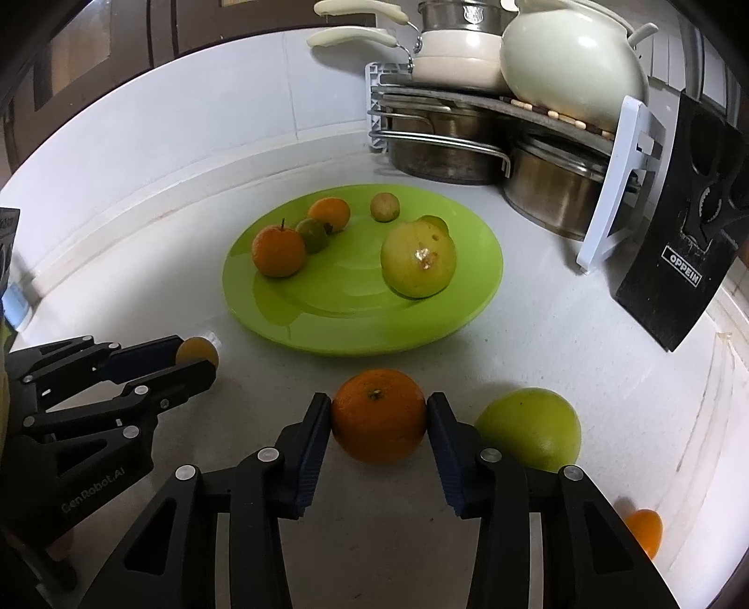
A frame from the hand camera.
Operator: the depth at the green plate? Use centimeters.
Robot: 18.9 cm
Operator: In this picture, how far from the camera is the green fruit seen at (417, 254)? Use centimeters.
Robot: 16.0 cm
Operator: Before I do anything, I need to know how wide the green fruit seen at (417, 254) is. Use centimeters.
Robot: 4.6 cm
